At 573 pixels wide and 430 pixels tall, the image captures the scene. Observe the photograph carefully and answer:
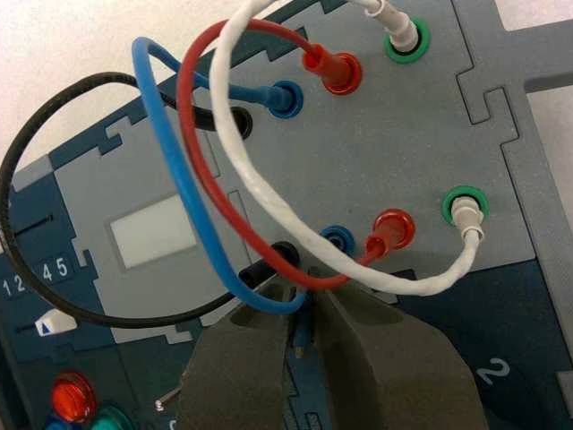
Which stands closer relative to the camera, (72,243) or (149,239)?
(149,239)

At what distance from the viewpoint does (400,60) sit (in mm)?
124

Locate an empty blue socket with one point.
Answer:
(337, 238)

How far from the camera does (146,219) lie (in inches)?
7.13

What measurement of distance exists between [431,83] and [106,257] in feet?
0.556

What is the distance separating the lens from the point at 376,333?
8.6cm

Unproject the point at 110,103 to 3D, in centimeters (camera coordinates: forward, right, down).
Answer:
(28.9, -13.6, -8.6)

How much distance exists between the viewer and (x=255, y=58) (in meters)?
0.145

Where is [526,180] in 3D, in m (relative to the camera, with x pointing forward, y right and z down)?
(0.118, 0.073, -0.011)

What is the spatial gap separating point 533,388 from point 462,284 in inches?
1.58

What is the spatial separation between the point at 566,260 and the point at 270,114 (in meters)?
0.109

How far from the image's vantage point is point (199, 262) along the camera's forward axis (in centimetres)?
17.3

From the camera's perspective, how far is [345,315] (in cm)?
9.5

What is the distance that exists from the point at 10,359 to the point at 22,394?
0.025m

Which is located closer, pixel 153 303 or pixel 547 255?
pixel 547 255

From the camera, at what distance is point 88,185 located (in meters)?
0.191

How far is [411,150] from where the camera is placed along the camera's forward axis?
5.08 inches

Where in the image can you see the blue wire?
[178,170]

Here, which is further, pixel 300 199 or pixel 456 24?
pixel 300 199
